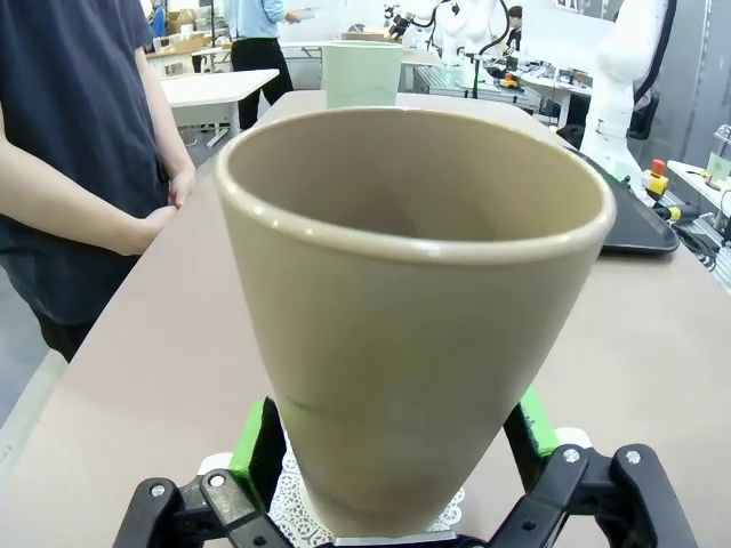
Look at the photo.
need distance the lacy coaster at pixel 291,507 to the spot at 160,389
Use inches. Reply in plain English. The lacy coaster at pixel 291,507 and the spot at 160,389 sit about 4 inches from each other.
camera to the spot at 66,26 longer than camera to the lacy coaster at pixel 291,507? yes
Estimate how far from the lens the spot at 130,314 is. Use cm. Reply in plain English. Looking through the camera, the spot at 130,314 is about 27 centimeters away.
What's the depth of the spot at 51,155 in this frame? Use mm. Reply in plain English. The distance between the lens and the spot at 51,155 is 367 millimeters.
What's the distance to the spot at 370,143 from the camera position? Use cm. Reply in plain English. The range from the camera to the spot at 370,143 is 11 centimeters.
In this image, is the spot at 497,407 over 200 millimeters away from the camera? no
